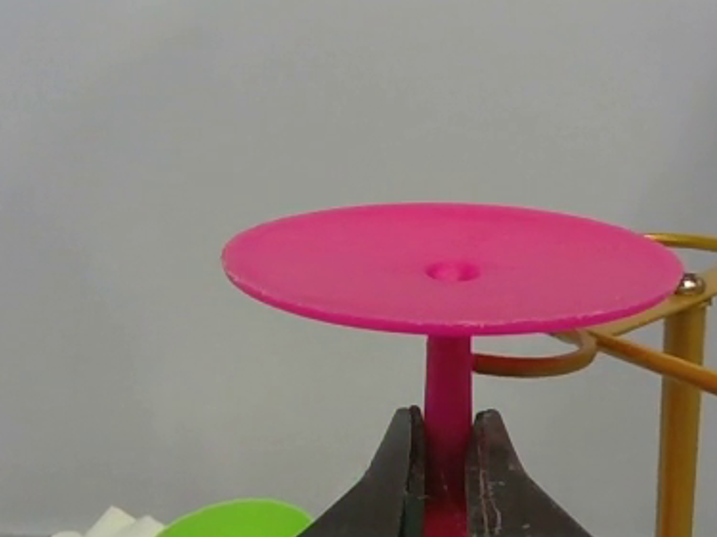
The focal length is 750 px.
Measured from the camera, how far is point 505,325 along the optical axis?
97 millimetres

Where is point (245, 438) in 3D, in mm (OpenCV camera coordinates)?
(-96, 146, 649)

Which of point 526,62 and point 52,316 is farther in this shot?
point 52,316

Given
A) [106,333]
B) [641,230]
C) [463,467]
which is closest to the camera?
[463,467]

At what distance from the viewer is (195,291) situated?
0.620m

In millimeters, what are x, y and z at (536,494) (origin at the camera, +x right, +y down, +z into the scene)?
(24, 31, 98)

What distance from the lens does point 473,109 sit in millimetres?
540

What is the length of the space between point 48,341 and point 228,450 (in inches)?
6.86

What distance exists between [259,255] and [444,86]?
1.435ft

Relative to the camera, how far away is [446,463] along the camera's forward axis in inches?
4.38

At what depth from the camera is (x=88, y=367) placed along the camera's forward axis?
2.159 feet

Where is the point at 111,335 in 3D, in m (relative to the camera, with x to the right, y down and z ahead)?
(-0.202, 0.057, 0.645)

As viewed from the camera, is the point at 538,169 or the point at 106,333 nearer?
the point at 538,169

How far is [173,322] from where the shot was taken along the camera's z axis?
2.071ft

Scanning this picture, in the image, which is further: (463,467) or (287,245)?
(287,245)

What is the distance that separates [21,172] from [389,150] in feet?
0.946

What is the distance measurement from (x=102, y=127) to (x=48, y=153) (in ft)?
0.165

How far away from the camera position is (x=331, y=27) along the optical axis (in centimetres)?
54.6

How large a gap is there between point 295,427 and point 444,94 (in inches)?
11.73

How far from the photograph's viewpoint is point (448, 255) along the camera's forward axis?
12.9 cm

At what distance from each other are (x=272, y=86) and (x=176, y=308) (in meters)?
0.194

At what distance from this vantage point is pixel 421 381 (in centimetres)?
60.4

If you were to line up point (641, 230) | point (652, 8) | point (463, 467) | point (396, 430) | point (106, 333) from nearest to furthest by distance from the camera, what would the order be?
point (463, 467) < point (396, 430) < point (652, 8) < point (641, 230) < point (106, 333)
